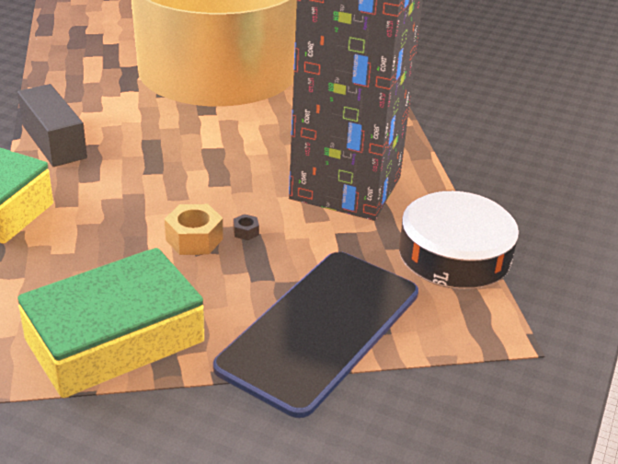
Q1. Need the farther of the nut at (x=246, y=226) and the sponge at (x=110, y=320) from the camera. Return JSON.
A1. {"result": "nut"}

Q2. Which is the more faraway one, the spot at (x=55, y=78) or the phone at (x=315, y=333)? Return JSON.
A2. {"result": "spot at (x=55, y=78)"}

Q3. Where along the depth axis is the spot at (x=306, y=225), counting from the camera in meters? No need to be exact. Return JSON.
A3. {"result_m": 0.73}

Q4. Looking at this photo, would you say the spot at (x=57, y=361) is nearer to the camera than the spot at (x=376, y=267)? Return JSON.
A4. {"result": true}

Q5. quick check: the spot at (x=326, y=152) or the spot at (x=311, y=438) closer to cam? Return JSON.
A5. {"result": "spot at (x=311, y=438)"}

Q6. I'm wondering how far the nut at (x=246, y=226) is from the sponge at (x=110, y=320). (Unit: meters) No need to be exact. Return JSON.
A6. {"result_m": 0.17}

